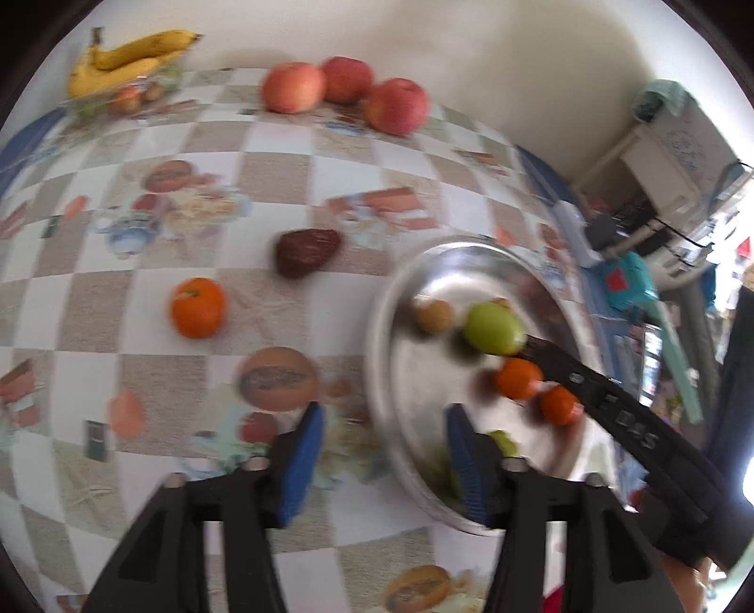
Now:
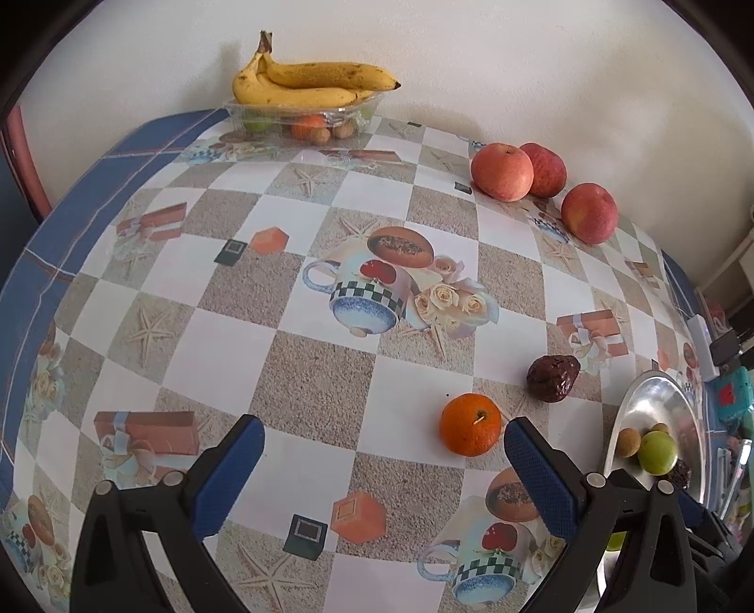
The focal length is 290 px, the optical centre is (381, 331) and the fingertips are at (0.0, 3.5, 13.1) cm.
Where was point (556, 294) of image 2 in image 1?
[329, 180]
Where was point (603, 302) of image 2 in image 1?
[398, 180]
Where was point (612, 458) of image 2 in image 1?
[387, 327]
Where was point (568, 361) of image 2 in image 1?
[313, 232]
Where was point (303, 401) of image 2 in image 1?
[86, 323]
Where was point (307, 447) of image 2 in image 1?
[88, 359]
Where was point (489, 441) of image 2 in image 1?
[209, 318]
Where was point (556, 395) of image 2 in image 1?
[297, 267]
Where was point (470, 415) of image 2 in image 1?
[180, 294]
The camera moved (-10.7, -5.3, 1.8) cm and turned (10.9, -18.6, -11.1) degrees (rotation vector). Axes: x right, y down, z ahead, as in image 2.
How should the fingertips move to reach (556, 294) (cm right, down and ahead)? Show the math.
In image 1: (329, 180)
Lens distortion: too large to triangulate
Depth ≈ 22.9 cm
Right of the camera ≈ 16.0 cm
Down from the camera ≈ -3.4 cm
Offset = (right, down, depth) - fingertips = (16.0, -3.4, 22.9) - (0.0, 3.5, 13.1) = (16.0, -6.9, 9.8) cm
Between the fingers? no
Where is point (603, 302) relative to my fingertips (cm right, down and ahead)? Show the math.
In image 1: (398, 180)
Lens distortion: too large to triangulate
Depth ≈ 23.7 cm
Right of the camera ≈ 23.2 cm
Down from the camera ≈ -3.1 cm
Offset = (right, down, depth) - fingertips = (23.2, -3.1, 23.7) - (0.0, 3.5, 13.1) = (23.2, -6.6, 10.6) cm
Between the fingers? no
